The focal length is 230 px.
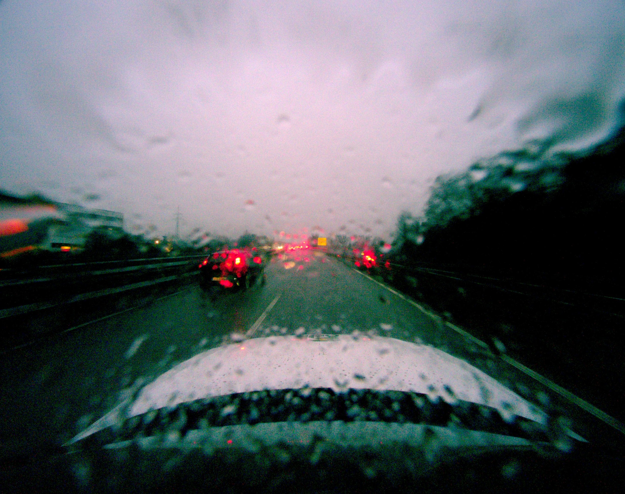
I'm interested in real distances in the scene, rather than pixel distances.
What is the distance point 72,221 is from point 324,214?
3089 inches

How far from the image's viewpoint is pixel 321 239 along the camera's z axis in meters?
69.6

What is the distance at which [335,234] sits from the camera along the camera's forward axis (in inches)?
2737

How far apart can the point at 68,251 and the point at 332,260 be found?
54.5m

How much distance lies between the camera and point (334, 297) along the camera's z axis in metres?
6.97

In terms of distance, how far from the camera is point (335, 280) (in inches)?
407

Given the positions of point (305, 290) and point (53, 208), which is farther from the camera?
point (53, 208)

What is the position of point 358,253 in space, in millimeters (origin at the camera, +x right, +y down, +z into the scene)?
(13500, 2376, 75088)

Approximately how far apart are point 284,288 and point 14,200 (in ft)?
324

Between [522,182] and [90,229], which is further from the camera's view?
[90,229]

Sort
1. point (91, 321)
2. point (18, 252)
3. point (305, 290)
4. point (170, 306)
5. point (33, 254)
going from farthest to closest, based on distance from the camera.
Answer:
1. point (33, 254)
2. point (18, 252)
3. point (305, 290)
4. point (170, 306)
5. point (91, 321)

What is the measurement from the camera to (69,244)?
7212 cm

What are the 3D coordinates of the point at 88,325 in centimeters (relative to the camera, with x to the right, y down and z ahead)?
(-460, 159, 470)

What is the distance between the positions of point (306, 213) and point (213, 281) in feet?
207

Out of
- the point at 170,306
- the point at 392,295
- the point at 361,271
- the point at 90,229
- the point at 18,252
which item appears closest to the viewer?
the point at 170,306

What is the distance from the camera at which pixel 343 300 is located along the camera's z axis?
6.55 meters

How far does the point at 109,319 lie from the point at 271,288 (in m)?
4.57

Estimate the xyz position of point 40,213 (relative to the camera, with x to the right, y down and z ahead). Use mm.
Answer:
(-80570, -9306, 68157)

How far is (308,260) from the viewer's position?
69.4m

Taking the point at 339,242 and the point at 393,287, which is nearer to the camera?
the point at 393,287

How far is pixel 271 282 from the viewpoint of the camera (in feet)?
33.3

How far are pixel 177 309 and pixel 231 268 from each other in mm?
1780

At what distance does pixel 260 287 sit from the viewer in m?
8.85
